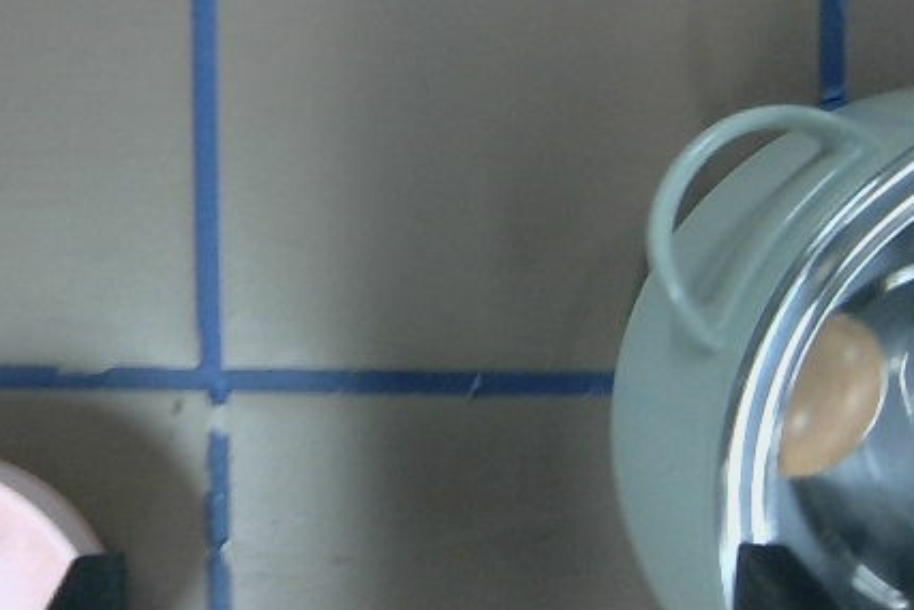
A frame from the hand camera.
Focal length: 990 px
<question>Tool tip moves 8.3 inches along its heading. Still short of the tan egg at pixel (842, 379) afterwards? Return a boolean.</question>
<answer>false</answer>
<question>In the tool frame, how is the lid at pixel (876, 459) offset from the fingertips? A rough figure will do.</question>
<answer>right: 7 inches, down: 2 inches, forward: 7 inches</answer>
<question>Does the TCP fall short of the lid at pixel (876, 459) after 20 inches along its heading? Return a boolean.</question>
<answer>false</answer>
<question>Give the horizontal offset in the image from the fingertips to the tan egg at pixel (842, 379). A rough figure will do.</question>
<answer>right: 6 inches</answer>
